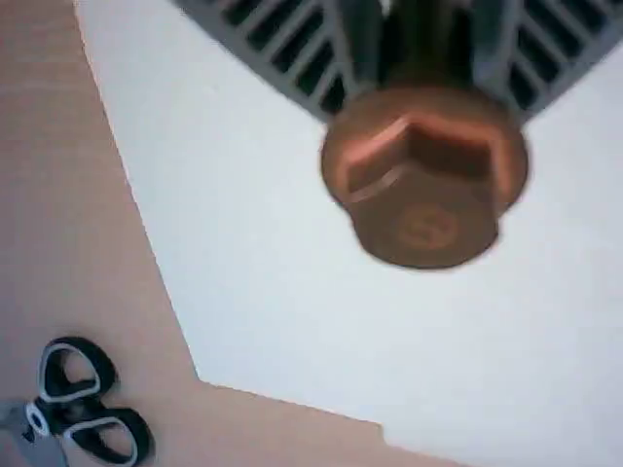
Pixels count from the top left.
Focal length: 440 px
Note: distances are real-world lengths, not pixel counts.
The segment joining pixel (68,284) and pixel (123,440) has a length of 7 cm.
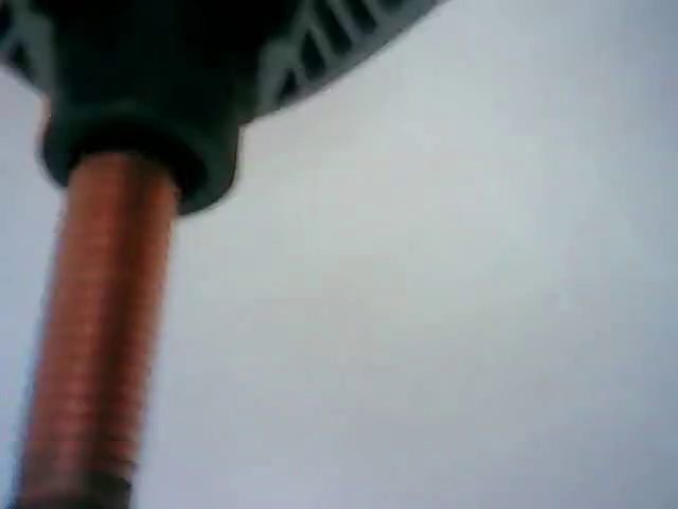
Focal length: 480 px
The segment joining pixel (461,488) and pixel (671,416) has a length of 10 cm.
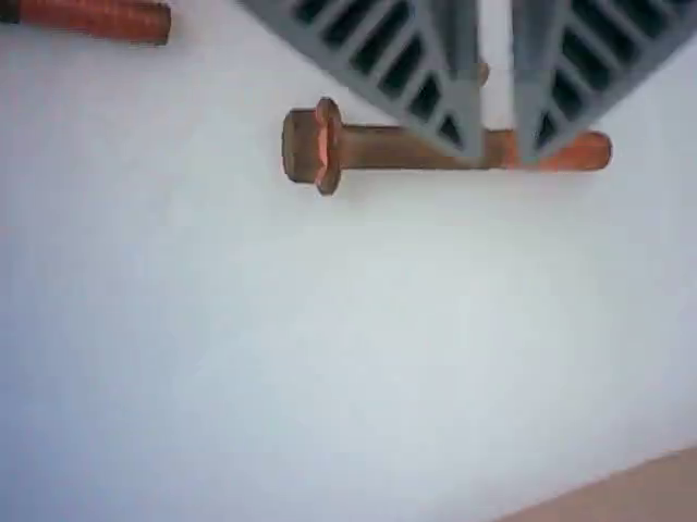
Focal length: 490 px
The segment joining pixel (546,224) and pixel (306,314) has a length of 11 cm.
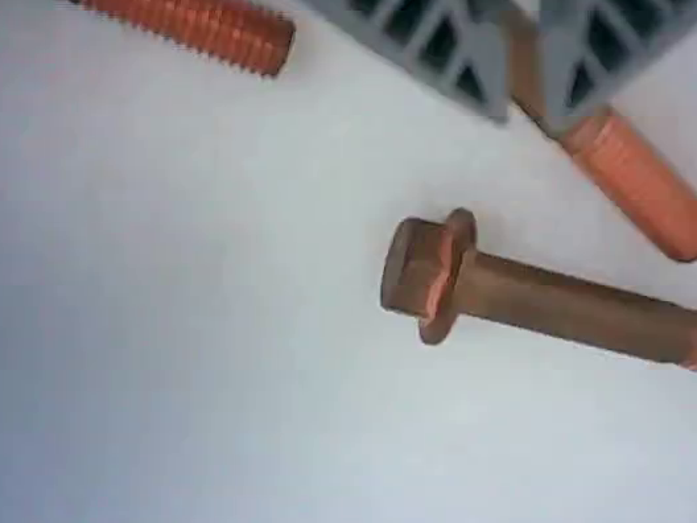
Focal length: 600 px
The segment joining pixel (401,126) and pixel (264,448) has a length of 10 cm.
